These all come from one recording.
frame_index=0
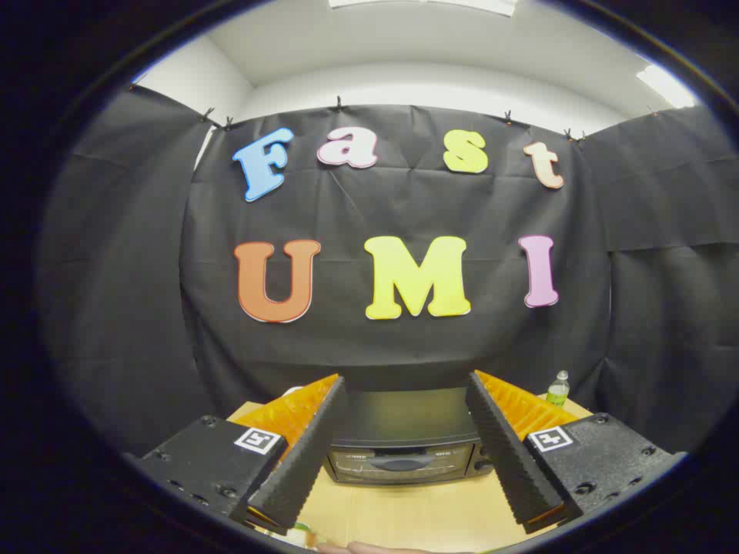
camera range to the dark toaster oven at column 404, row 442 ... 34.6 cm.
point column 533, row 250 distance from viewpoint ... 79.1 cm.
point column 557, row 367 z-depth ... 74.5 cm.
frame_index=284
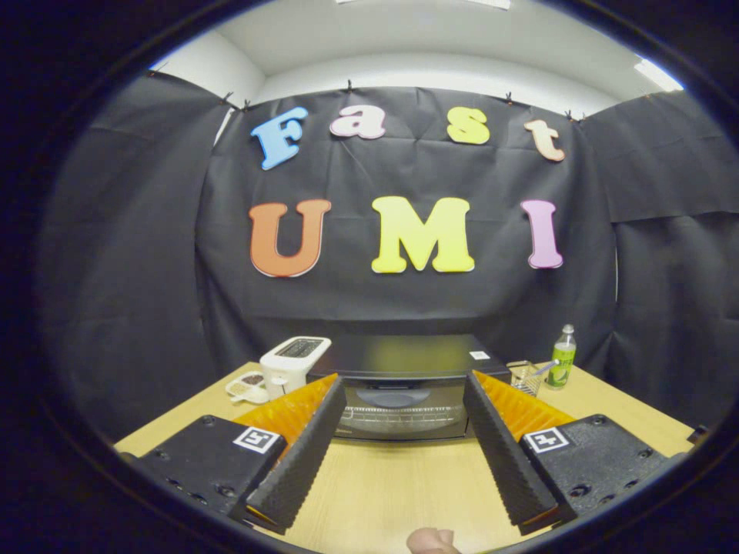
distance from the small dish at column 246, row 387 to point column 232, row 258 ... 54.9 cm.
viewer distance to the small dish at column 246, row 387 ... 55.2 cm.
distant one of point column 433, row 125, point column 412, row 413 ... Point column 433, row 125.
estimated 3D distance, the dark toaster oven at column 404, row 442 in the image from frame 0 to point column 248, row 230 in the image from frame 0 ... 87.7 cm.
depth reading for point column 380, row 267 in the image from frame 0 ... 82.0 cm.
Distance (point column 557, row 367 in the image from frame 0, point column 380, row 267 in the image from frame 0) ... 87.8 cm.
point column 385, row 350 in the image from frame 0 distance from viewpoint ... 77.4 cm.
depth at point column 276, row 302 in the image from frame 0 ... 79.4 cm.
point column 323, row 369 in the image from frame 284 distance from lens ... 38.9 cm.
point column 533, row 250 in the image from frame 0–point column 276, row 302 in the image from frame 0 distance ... 96.1 cm.
